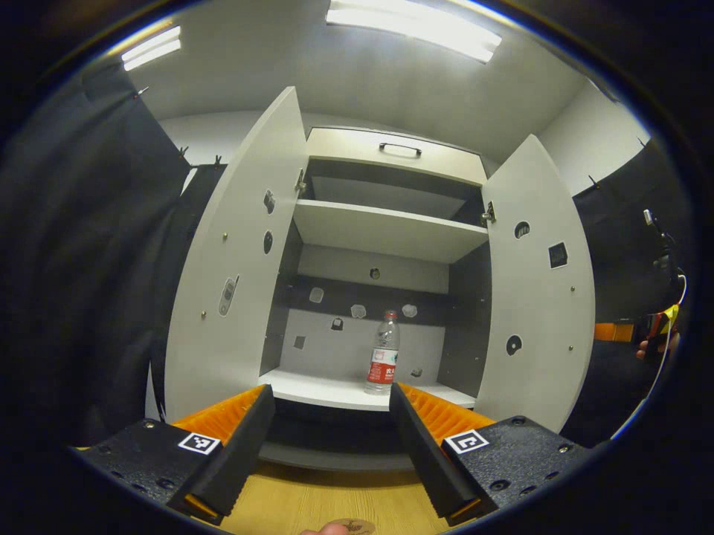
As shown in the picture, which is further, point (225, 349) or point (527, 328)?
point (527, 328)

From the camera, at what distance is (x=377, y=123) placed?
180.8cm

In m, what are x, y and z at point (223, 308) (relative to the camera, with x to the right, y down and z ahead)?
(-0.160, 0.057, 0.250)

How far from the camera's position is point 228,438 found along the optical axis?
0.067 metres

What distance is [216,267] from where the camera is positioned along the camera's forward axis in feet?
0.747

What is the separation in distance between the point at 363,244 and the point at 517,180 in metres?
0.471

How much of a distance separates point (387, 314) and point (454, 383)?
298 millimetres

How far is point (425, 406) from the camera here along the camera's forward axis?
107 mm

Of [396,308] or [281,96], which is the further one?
[396,308]

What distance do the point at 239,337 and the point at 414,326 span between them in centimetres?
53.2

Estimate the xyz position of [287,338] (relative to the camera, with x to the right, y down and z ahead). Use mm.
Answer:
(-203, 241, 655)

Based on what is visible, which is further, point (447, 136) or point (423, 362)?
point (447, 136)

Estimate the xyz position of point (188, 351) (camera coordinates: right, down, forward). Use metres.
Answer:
(-0.163, 0.095, 0.176)

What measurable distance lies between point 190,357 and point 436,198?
0.713 metres

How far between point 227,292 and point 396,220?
0.409 metres

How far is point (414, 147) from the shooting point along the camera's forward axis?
57.1 cm

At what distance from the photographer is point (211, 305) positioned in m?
0.223

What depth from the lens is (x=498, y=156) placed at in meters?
1.833

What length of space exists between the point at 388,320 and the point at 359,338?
0.176 metres

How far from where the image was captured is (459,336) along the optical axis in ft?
1.947

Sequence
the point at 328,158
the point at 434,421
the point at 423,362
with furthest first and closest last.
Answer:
the point at 423,362, the point at 328,158, the point at 434,421

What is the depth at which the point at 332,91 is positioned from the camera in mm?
1487

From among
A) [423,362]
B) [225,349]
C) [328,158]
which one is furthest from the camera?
[423,362]
